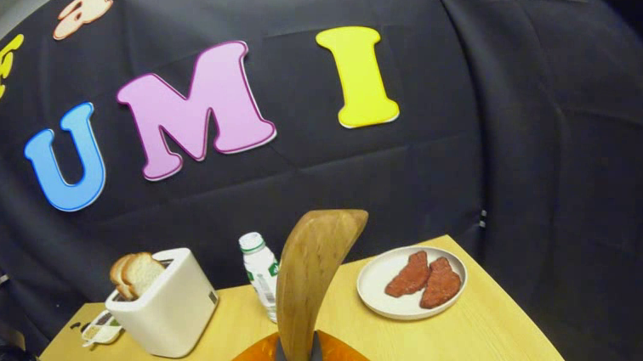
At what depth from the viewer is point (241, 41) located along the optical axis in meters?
0.572

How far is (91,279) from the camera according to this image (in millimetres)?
595

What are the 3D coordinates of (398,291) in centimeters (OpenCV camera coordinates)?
(13.8, 21.3, 42.1)

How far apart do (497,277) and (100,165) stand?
1278 mm

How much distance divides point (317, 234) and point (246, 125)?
22.63 inches

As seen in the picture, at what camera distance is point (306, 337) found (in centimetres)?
9.5

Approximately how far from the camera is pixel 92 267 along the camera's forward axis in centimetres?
59.2

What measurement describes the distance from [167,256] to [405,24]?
89.8 cm

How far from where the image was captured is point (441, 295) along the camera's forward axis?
371 millimetres

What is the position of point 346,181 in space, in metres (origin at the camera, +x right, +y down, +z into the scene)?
(0.063, 0.002, 0.680)

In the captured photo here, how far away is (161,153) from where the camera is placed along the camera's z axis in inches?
23.29

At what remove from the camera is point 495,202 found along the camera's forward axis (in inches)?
28.01

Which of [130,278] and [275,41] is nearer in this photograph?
[130,278]

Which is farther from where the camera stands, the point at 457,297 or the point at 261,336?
the point at 261,336

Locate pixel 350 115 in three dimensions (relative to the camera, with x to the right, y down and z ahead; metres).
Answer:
(0.073, -0.180, 0.650)

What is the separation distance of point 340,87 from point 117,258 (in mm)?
830

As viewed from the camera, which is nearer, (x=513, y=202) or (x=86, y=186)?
(x=86, y=186)

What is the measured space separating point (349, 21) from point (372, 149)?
0.400 metres

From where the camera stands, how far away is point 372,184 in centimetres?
69.2

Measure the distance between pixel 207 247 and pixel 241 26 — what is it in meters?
0.667

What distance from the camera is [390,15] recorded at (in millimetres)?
616
